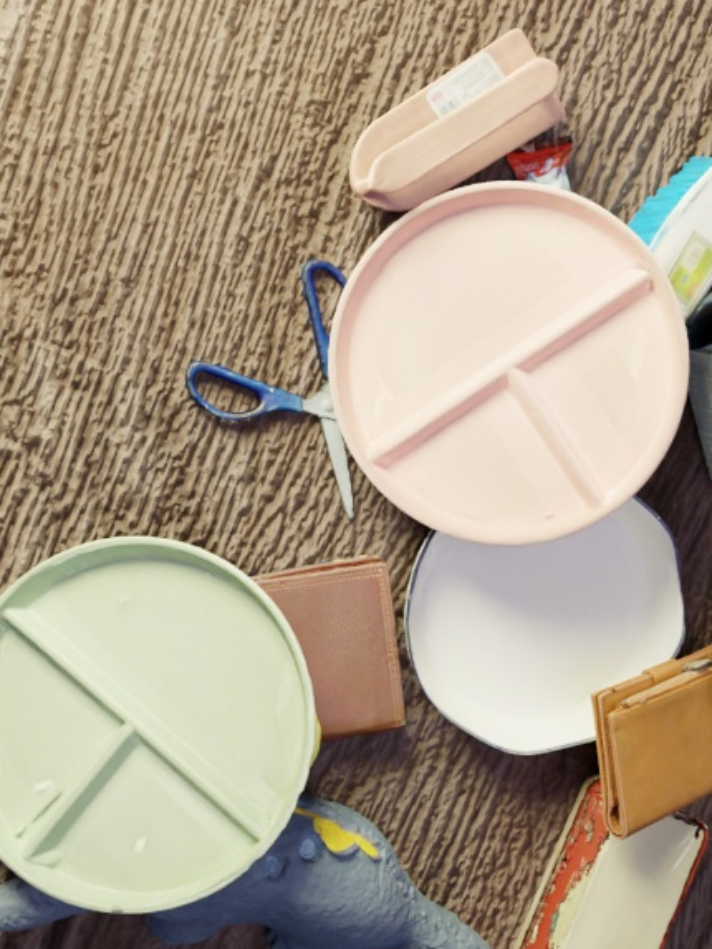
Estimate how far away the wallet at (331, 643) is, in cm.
101.7
